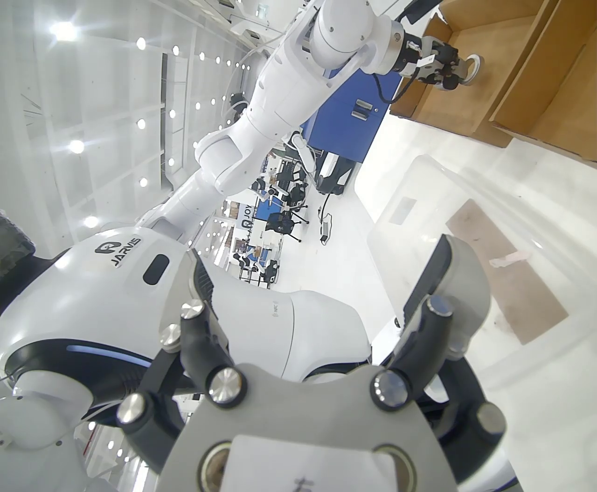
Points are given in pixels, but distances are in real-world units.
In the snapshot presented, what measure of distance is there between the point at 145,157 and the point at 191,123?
1586 mm

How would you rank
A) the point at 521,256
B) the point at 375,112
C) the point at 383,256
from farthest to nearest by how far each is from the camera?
the point at 375,112
the point at 383,256
the point at 521,256

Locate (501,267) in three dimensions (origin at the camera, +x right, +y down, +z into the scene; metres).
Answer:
(0.259, 0.042, 0.295)

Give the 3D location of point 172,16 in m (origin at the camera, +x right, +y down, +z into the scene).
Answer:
(-2.487, -3.987, 3.617)

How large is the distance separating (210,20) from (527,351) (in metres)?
7.039

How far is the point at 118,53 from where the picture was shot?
2951 mm

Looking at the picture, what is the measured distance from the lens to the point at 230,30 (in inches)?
204.58

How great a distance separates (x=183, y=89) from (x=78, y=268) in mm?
5806

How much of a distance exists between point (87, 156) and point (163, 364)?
4.580 m

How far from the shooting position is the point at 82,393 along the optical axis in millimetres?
254

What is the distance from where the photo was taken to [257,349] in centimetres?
40.3

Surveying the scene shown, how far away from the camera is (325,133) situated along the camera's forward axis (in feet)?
4.555

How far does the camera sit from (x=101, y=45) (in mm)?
2661

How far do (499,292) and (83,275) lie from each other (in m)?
0.579

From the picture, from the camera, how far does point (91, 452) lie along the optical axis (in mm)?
2885

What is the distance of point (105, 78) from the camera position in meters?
2.906

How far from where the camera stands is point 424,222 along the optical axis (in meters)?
0.449

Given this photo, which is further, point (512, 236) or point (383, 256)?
point (383, 256)

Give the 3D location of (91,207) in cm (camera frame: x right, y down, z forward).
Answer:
(-353.0, -47.1, 332.3)

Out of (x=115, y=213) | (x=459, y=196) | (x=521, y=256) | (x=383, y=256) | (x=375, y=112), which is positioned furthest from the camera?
(x=115, y=213)

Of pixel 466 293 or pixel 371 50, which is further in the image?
pixel 371 50

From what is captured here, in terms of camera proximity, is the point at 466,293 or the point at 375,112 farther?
the point at 375,112

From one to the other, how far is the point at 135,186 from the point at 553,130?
212.28 inches
